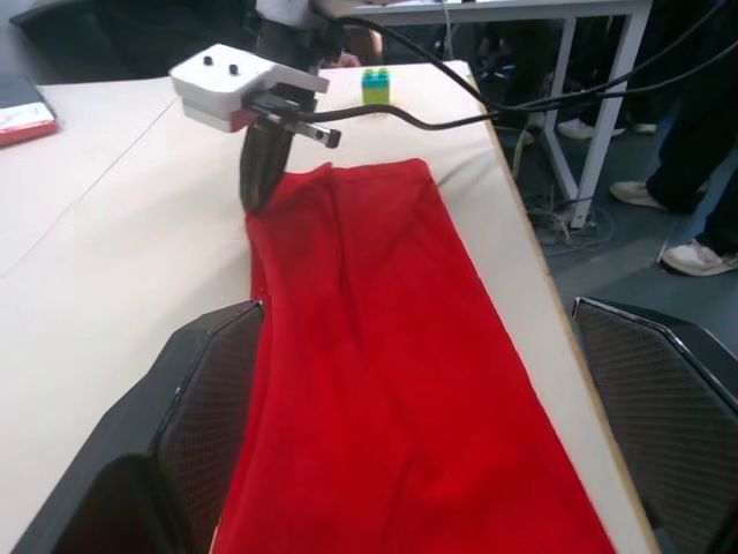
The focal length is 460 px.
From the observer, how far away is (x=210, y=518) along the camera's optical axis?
6.9 cm

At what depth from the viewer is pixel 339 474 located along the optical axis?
0.20m

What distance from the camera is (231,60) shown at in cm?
27.3

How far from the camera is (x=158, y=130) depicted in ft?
1.72

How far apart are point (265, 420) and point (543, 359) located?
148 millimetres

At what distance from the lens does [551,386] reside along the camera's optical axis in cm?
23.0

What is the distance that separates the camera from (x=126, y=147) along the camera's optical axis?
49.6 centimetres

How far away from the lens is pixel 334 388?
0.772 ft

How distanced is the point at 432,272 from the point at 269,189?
14.1 centimetres

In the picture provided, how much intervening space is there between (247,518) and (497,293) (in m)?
0.18

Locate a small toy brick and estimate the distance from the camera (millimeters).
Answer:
(375, 87), 508 millimeters

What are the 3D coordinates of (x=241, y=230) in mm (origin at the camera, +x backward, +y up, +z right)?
(-351, 35, -99)

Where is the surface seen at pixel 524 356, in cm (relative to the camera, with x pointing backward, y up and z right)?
(-24.6, -4.3, 8.4)

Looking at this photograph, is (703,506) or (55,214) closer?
(703,506)

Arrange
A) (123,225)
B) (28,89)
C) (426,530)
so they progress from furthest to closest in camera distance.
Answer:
(28,89)
(123,225)
(426,530)

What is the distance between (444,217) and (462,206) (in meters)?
0.02

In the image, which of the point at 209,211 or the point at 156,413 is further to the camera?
the point at 209,211

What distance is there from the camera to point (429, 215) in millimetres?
352
